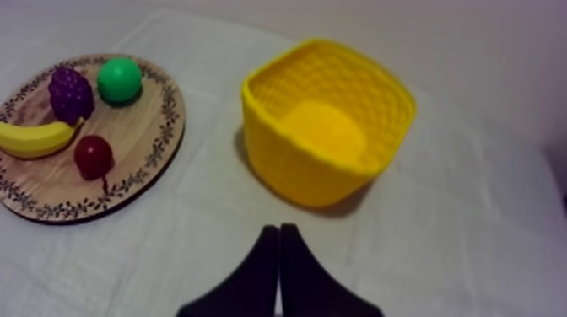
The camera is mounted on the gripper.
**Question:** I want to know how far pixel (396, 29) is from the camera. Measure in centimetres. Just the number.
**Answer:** 55.9

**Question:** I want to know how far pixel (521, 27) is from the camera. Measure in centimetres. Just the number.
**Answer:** 47.8

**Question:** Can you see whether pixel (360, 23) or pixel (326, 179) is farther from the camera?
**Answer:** pixel (360, 23)

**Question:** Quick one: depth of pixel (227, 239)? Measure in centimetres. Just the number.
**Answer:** 34.1

